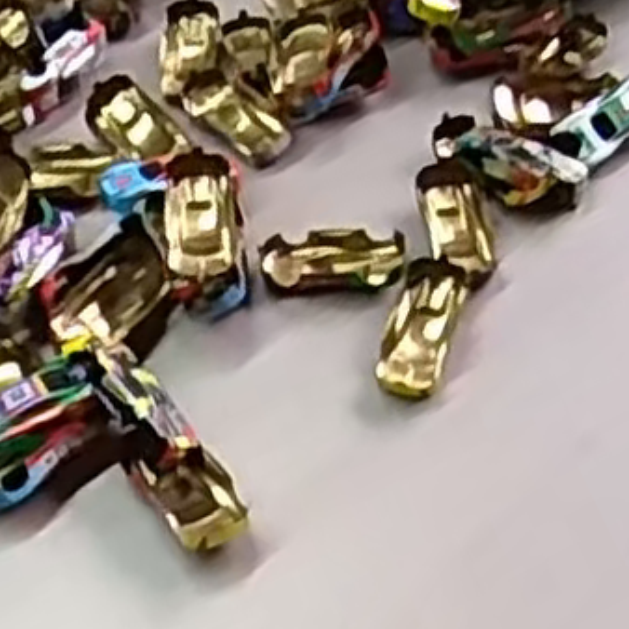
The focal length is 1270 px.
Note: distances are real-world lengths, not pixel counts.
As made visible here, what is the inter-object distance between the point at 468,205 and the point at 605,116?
0.269 feet

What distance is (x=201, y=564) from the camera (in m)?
0.479

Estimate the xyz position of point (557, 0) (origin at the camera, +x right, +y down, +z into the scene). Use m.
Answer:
(0.127, -0.164, 0.654)

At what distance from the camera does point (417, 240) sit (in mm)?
557

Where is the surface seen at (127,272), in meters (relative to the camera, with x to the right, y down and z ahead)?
(-0.080, -0.018, 0.557)

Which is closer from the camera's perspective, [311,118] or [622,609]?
[622,609]

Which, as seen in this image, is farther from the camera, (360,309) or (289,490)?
(360,309)

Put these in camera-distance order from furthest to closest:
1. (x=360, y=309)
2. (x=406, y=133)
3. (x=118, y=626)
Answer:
(x=406, y=133), (x=360, y=309), (x=118, y=626)

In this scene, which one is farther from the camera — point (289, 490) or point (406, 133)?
point (406, 133)

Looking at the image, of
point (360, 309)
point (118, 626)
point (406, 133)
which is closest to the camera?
point (118, 626)

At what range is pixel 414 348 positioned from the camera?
529 mm

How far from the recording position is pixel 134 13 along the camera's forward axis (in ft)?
2.264

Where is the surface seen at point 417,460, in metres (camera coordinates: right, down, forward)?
(0.041, 0.058, 0.507)

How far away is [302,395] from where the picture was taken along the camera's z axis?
529 millimetres

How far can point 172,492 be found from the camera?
499 mm

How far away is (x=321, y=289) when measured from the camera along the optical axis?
21.95 inches

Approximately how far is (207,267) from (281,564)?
0.127 metres

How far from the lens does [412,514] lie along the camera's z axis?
49.4 centimetres

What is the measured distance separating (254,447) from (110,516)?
61 millimetres

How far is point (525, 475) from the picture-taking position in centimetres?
50.6

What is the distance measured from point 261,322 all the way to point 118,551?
0.120 metres

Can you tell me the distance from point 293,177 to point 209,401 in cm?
13.6
